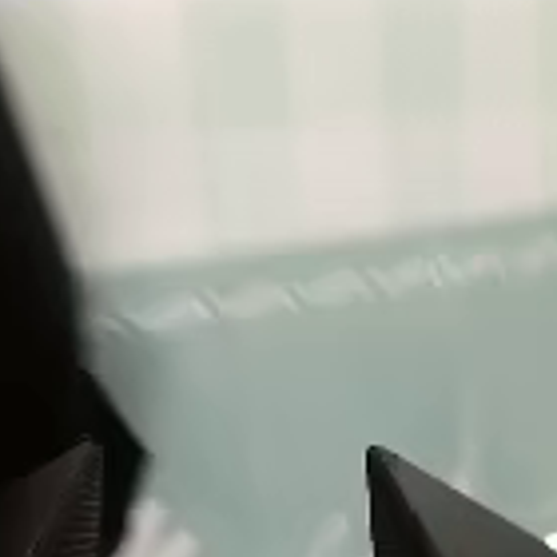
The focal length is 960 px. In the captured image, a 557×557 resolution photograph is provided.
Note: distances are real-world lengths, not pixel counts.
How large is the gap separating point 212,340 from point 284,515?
0.266ft

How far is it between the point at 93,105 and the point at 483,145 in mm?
161

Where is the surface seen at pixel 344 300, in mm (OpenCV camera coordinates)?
(25, 9, 372)

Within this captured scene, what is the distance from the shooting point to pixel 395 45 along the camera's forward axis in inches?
14.15

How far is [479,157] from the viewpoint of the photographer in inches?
15.29

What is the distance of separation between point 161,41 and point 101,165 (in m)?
0.045

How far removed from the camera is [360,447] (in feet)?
1.271

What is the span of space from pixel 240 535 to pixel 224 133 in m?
0.155

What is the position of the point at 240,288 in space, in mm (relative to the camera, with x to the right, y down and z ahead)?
(-14, 4, 351)

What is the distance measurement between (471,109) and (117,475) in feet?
0.643

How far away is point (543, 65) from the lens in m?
0.394

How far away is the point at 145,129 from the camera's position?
322 mm

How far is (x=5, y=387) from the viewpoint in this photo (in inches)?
12.39

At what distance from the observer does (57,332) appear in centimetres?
32.0

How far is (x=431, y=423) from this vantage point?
40.2 centimetres

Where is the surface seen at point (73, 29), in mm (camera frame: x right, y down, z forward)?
(-64, -78, 303)

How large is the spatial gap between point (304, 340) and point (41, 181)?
11.8 cm

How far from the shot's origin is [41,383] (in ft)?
1.051
